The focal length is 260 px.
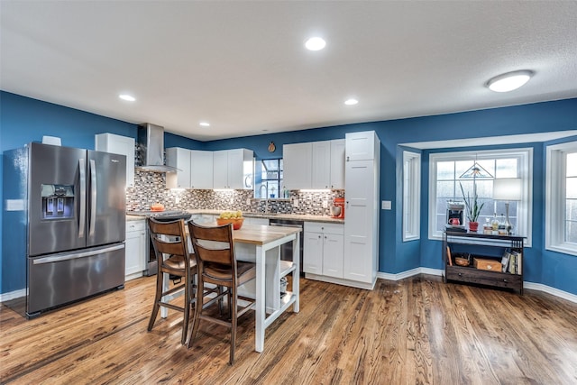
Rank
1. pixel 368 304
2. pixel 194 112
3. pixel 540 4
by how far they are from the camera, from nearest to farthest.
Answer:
pixel 540 4, pixel 368 304, pixel 194 112

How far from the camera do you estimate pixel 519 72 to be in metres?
2.41

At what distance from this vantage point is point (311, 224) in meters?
4.02

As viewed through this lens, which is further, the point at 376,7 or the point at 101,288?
the point at 101,288

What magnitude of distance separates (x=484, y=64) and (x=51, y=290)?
15.8ft

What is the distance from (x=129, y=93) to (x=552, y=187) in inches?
218

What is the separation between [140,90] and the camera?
2.96 metres

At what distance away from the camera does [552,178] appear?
3.51 m

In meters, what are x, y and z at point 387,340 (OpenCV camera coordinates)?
(0.90, 1.34, 2.37)

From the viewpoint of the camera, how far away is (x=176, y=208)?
17.2 feet

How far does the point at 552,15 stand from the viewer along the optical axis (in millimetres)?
1656

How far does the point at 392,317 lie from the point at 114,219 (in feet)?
11.6

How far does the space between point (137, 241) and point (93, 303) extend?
999mm

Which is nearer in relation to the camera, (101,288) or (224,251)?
(224,251)

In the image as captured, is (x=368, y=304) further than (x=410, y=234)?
No

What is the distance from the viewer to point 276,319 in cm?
274

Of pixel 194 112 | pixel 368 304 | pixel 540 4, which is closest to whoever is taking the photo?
pixel 540 4

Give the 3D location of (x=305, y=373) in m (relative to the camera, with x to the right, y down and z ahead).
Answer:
(0.12, 1.33, 1.92)

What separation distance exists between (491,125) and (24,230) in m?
5.64

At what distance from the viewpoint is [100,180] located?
3189mm

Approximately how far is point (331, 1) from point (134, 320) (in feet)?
10.6

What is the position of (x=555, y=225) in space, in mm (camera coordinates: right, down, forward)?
(3604, 450, 3516)

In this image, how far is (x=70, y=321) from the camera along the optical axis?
2625mm
